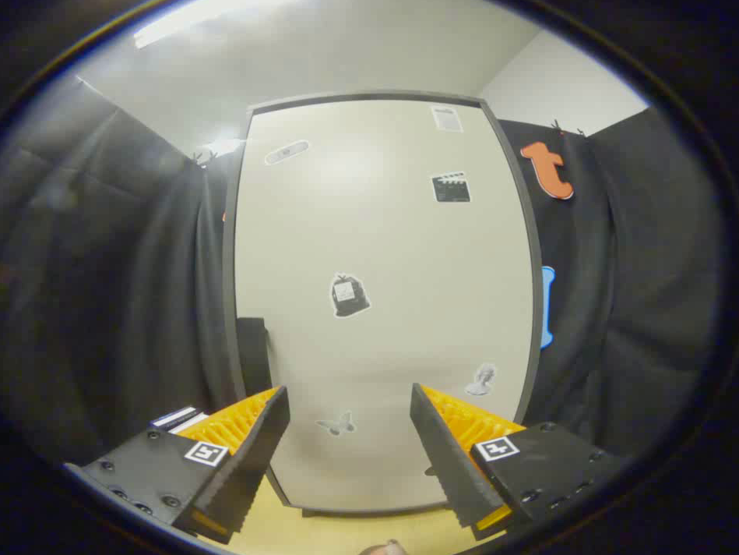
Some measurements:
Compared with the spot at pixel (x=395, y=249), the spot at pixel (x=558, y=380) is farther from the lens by 16.6 in.
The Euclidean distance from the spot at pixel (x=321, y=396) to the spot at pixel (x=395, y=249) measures 8.0 in.
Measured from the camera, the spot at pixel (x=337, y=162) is 10.6 in away.
